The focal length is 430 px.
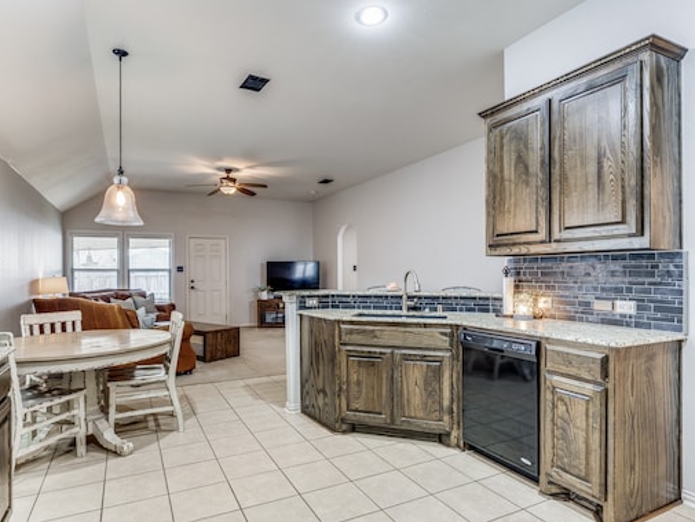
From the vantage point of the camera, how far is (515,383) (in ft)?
8.22

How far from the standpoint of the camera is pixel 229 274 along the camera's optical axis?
30.3 ft

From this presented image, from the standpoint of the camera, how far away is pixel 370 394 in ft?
10.2

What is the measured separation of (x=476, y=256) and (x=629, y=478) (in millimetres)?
3658

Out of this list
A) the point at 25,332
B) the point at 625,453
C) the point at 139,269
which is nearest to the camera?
the point at 625,453

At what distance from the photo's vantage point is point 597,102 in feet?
8.02

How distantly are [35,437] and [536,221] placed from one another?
386cm

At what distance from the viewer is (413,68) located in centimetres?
355

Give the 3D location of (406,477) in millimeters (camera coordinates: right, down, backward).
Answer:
(345, 1277, -2523)

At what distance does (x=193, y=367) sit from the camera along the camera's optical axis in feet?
16.4

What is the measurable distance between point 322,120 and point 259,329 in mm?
5297

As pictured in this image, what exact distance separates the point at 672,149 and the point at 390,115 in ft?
9.10

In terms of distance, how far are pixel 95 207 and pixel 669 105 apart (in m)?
8.64

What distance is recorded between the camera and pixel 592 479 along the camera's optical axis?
210cm

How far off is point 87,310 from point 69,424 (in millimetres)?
1750

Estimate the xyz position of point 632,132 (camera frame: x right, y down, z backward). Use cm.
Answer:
(144, -64, -228)

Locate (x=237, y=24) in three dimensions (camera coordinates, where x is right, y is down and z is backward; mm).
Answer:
(-720, -1533, -2803)

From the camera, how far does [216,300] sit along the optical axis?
9.13m

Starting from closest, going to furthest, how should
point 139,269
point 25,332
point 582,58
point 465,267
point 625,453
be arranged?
point 625,453
point 582,58
point 25,332
point 465,267
point 139,269

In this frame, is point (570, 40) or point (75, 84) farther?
point (75, 84)

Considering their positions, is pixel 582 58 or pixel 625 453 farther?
pixel 582 58

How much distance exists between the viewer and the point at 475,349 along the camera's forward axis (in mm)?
2749

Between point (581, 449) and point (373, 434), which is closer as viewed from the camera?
point (581, 449)
